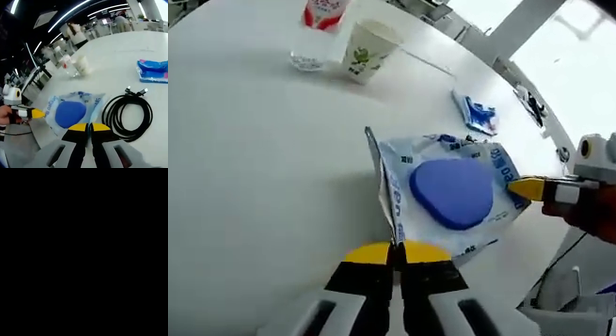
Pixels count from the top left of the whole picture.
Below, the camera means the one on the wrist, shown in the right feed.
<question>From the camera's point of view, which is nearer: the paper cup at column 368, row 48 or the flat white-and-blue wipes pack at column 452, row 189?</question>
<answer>the flat white-and-blue wipes pack</answer>
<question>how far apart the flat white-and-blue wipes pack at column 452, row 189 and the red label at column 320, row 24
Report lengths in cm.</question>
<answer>Roughly 22.5 cm.</answer>
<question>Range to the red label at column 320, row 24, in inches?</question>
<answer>It's 6.6 in away.</answer>
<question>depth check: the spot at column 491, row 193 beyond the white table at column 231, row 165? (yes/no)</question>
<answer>yes</answer>
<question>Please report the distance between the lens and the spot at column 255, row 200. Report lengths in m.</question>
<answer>The depth is 0.130 m.</answer>
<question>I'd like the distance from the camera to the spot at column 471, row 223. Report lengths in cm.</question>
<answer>The camera is 17.0 cm from the spot at column 471, row 223.</answer>
